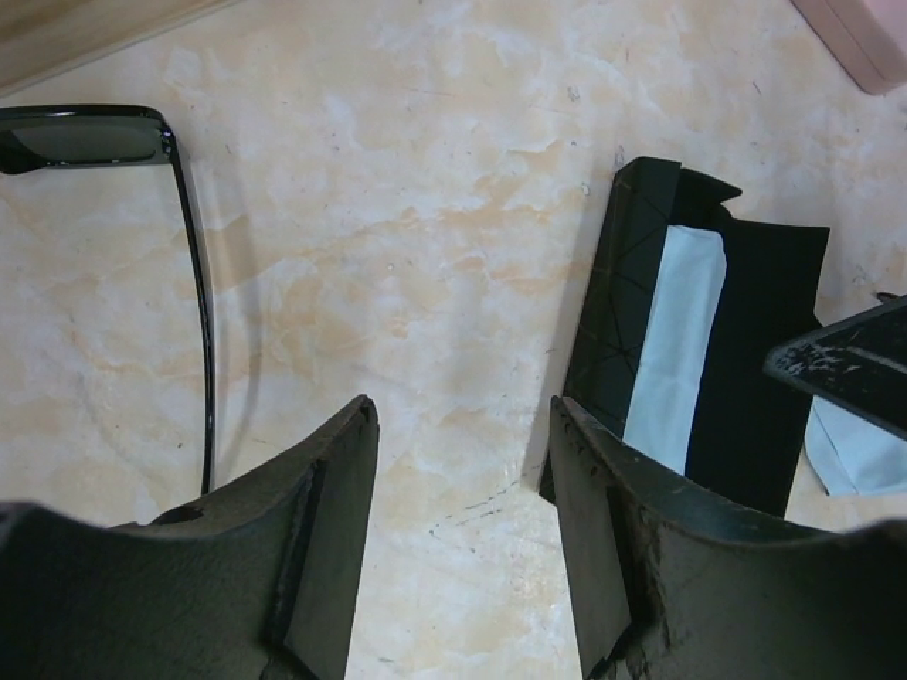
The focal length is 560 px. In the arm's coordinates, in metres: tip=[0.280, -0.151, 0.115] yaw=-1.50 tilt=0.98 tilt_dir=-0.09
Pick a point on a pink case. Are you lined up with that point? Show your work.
Pink case: at (865, 31)
Where the gripper would land, going straight down: (416, 403)
Gap right in the image ~ 0.227 m
Gap up in the image ~ 0.187 m
Image right, in the arm's axes = (cos(yaw), sin(yaw)) = (cos(-1.50), sin(-1.50)) = (0.071, -0.997)
Image up, in the arm's axes = (-sin(yaw), cos(yaw)) = (0.997, 0.071)
Move = gap right * image right + gap up * image up = 0.227 * (0.071, -0.997) + 0.187 * (0.997, 0.071) = (0.203, -0.213) m
Target = tip + move = (0.280, -0.151) + (0.203, -0.213) = (0.483, -0.364) m
Distance to move = sqrt(0.203**2 + (-0.213)**2) = 0.294 m
Lined up (within 0.02 m)? 0.294 >= 0.02, so no
